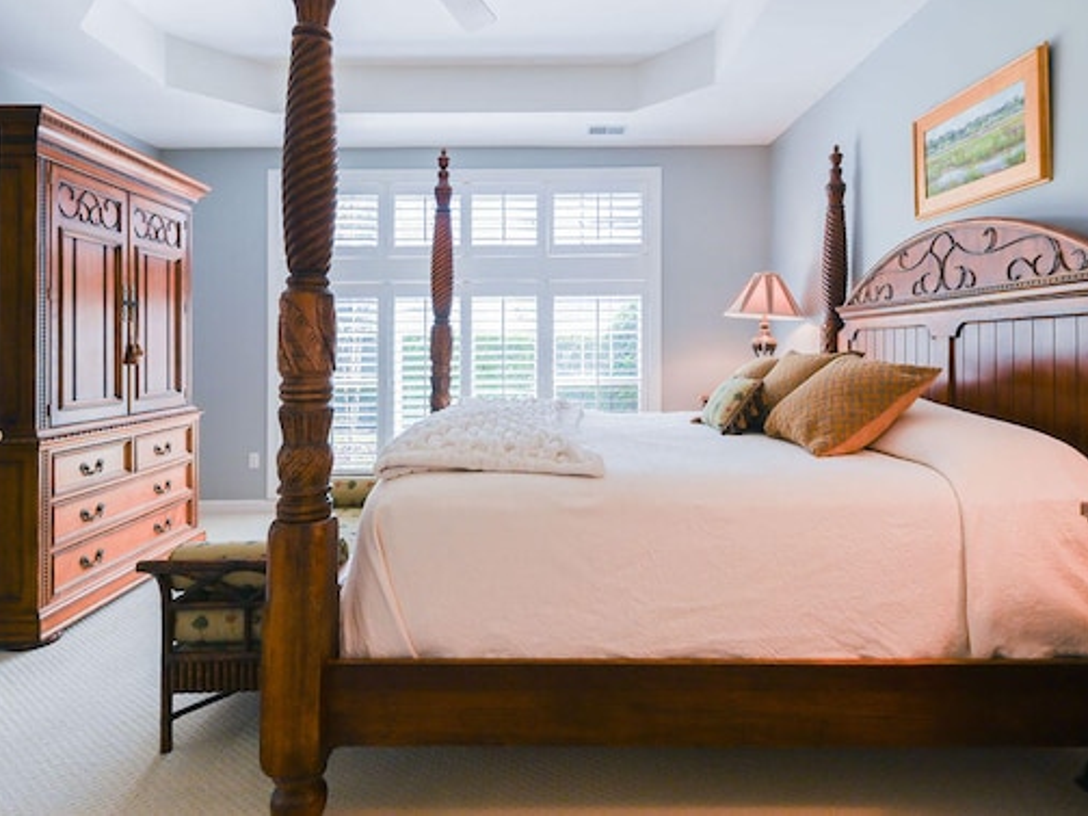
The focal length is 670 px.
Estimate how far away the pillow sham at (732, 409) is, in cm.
256.8
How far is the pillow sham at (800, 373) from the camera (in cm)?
262.1
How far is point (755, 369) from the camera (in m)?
3.07
